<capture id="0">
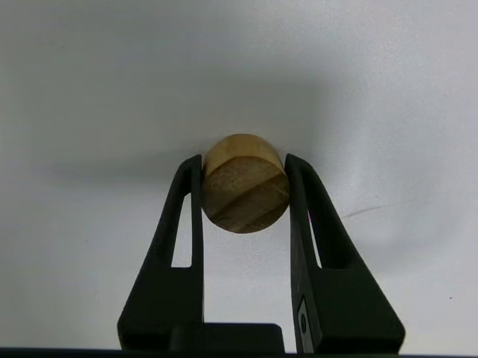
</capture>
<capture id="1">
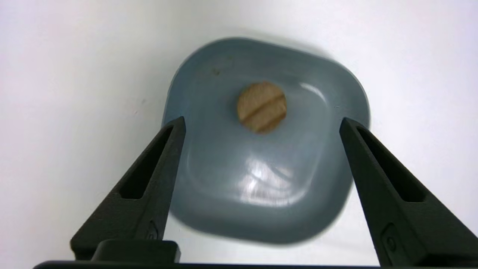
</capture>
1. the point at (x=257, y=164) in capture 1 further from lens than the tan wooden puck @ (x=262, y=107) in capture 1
Yes
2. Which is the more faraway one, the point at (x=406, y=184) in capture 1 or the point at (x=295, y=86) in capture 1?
The point at (x=295, y=86) in capture 1
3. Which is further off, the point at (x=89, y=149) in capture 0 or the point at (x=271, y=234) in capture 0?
The point at (x=271, y=234) in capture 0
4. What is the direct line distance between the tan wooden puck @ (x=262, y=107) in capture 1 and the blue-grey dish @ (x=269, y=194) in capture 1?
7.3 centimetres
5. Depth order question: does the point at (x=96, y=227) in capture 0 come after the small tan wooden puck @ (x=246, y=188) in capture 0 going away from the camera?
Yes
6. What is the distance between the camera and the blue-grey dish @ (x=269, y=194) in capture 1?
19.3 centimetres
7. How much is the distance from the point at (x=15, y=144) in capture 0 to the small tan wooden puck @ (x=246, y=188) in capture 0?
9.3 centimetres
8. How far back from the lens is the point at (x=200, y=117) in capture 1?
17.9 centimetres
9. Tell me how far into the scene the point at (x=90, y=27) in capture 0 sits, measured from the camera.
10.4 centimetres
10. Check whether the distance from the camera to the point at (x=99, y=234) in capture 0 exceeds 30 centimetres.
No
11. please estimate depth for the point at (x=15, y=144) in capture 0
12.0 centimetres
